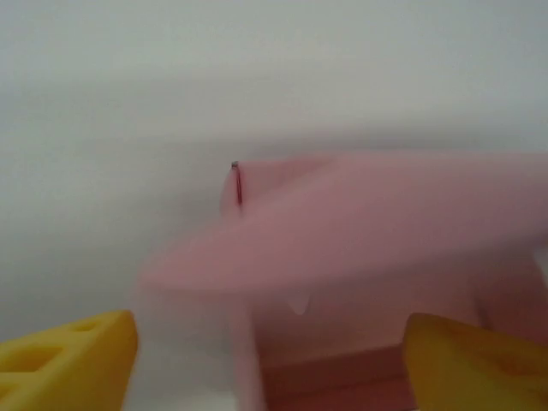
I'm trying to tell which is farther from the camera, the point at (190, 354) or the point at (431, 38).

the point at (431, 38)

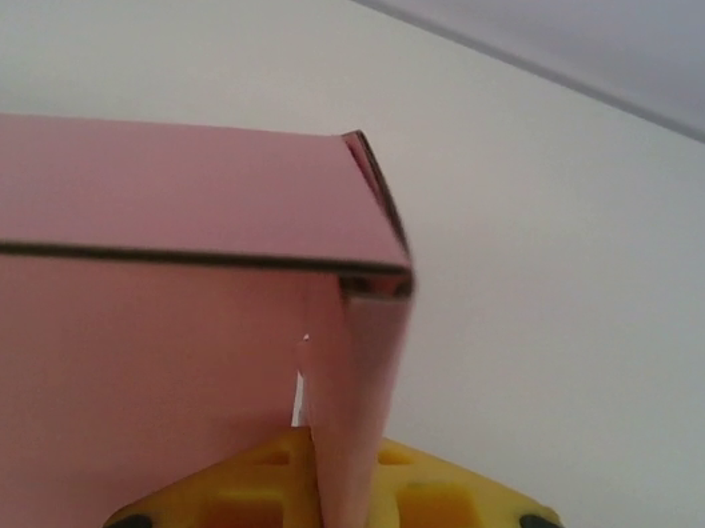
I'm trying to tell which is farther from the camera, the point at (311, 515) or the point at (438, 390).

the point at (438, 390)

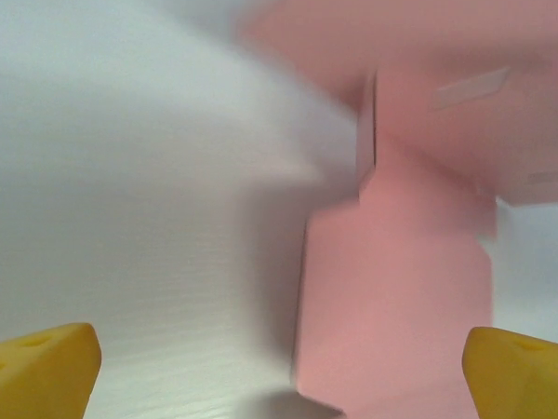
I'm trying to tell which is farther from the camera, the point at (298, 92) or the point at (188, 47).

the point at (298, 92)

